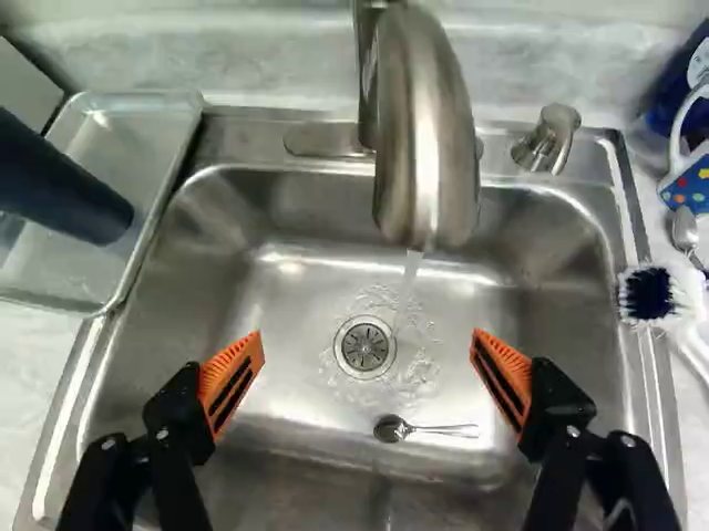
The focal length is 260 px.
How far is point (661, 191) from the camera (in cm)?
30.0
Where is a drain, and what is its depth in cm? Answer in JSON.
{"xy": [365, 346], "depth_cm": 46.8}
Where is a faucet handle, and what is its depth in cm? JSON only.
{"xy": [548, 137], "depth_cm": 28.8}
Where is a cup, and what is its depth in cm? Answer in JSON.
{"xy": [67, 188], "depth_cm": 25.8}
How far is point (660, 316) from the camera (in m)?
0.23
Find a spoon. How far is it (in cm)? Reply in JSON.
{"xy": [427, 429], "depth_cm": 41.6}
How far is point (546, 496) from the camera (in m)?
0.08
